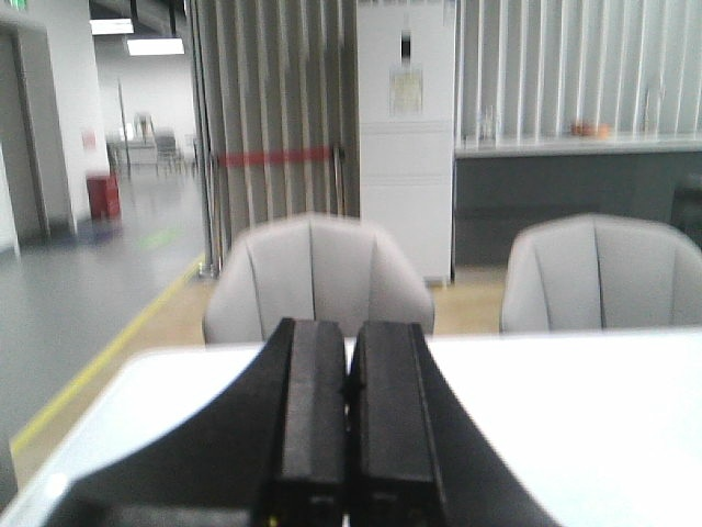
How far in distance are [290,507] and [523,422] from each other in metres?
0.724

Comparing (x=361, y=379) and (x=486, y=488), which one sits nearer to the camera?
(x=486, y=488)

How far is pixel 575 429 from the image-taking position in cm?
70.4

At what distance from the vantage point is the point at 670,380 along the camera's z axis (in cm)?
82.1

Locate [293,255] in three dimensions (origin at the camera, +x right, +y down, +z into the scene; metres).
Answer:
(-0.137, 0.038, 1.258)

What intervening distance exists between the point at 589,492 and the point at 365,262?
73.0 cm

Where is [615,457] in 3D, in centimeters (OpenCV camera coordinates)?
(31.5, 26.0, 64.7)

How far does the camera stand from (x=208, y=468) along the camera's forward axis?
0.069 meters

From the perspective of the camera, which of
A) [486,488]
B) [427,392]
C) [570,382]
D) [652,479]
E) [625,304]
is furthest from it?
[625,304]

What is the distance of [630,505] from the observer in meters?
0.567

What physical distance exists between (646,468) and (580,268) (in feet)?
1.984

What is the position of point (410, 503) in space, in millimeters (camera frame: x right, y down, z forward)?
(8, 35, 71)

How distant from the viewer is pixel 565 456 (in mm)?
652

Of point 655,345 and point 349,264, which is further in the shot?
point 349,264

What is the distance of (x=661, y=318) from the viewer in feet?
3.699

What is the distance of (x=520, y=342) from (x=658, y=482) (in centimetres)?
37.6

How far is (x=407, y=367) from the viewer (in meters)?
0.099

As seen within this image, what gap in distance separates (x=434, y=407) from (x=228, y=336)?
108.4 cm

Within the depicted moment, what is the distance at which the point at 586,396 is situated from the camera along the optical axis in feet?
2.564

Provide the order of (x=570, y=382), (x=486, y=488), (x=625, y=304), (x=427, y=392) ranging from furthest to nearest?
(x=625, y=304), (x=570, y=382), (x=427, y=392), (x=486, y=488)

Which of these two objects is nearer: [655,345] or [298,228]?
[655,345]

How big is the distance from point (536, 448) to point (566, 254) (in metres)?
0.604

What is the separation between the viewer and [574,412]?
74.4 centimetres
